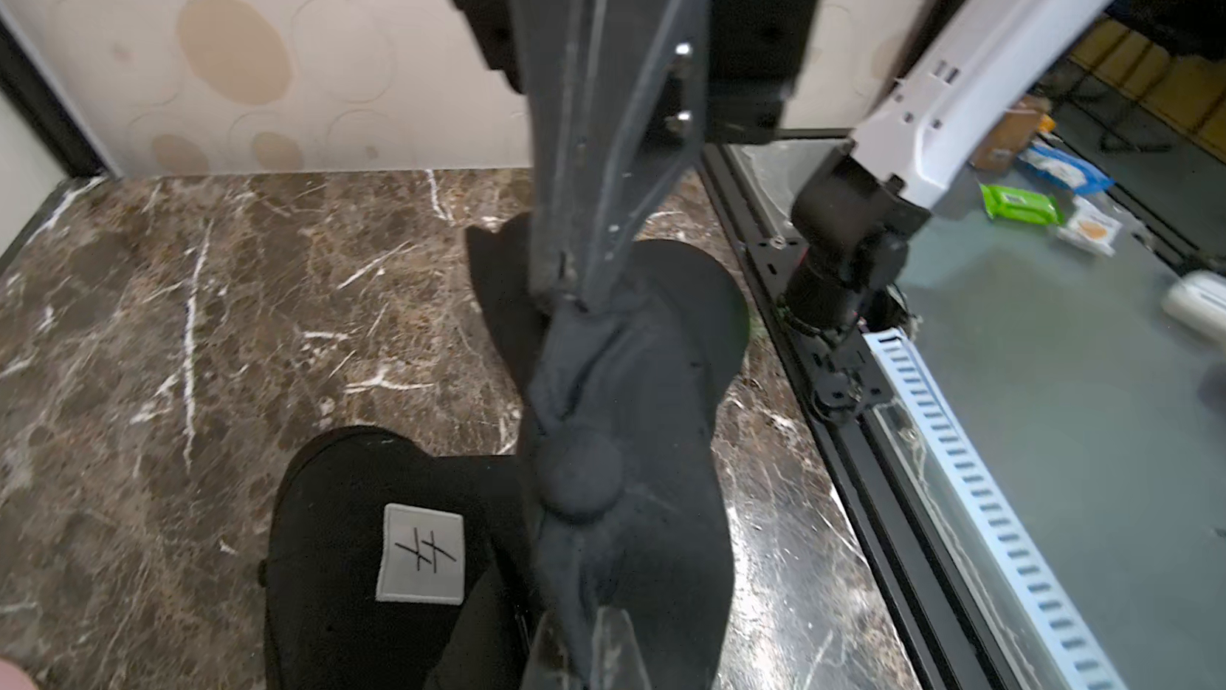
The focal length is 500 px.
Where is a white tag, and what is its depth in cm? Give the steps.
Position in the image: (421, 555)
Opposite edges: (383, 552), (464, 556)
Size in pixels = sqrt((464 - 383)^2 + (556 - 552)^2) = 81 px
Actual size ≈ 4.6 cm
Depth = focal length * actual size / size in pixels = 500 * 4.6 / 81 = 28.4 cm
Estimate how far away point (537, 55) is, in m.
0.117
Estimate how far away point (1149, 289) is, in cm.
53.6
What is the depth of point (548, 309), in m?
0.118
